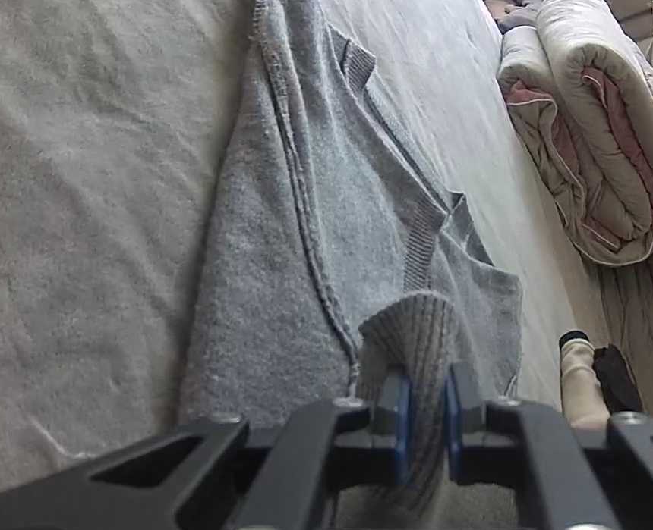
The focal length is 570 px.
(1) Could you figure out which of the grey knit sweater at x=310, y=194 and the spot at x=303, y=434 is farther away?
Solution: the grey knit sweater at x=310, y=194
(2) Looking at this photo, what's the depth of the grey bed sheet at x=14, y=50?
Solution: approx. 0.142 m
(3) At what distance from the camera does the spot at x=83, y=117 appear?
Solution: approx. 0.162 m
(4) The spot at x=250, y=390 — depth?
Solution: approx. 0.172 m
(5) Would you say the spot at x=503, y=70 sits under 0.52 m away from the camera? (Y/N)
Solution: N
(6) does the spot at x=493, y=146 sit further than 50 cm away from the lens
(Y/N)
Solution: Y
